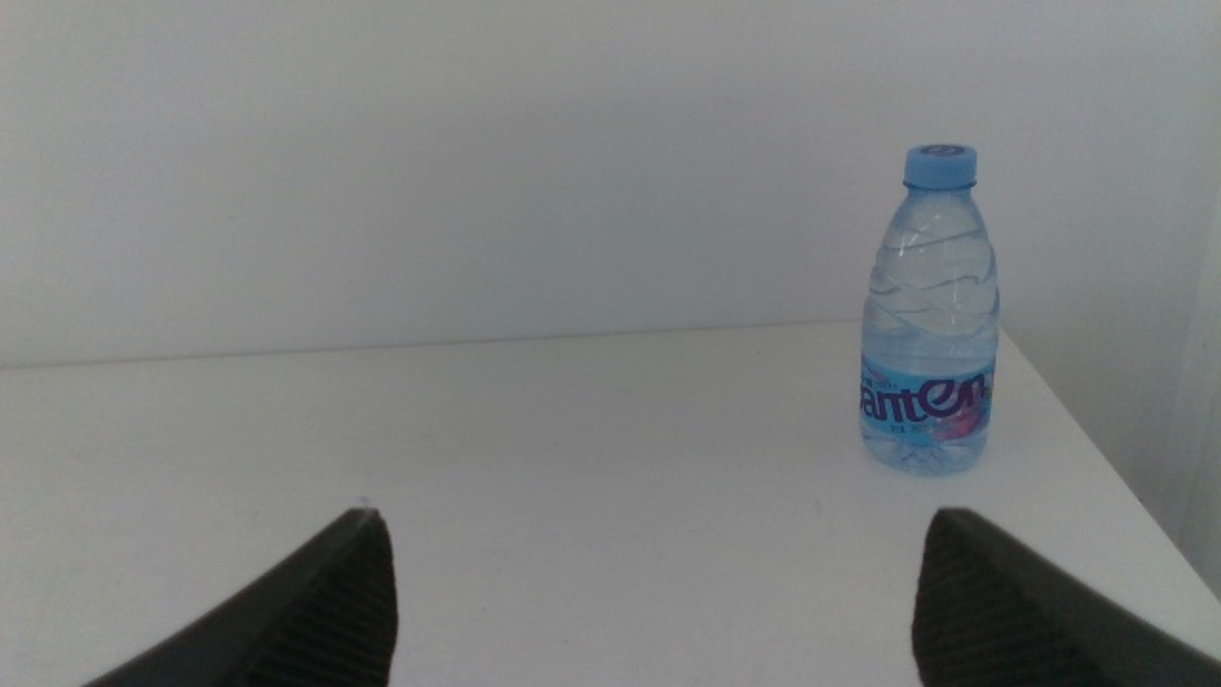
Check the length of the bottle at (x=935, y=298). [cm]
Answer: 16.6
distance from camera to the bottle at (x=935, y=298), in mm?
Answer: 415
